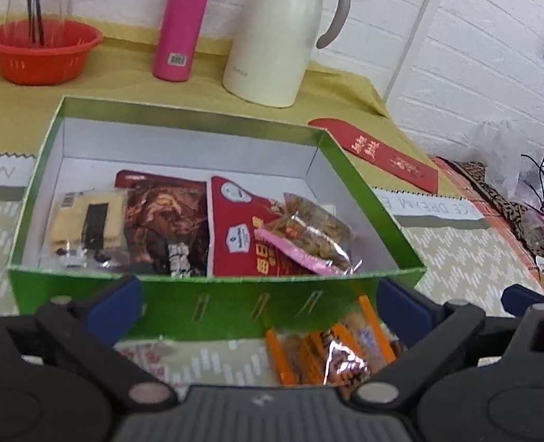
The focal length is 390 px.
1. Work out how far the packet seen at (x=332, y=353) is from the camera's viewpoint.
222 mm.
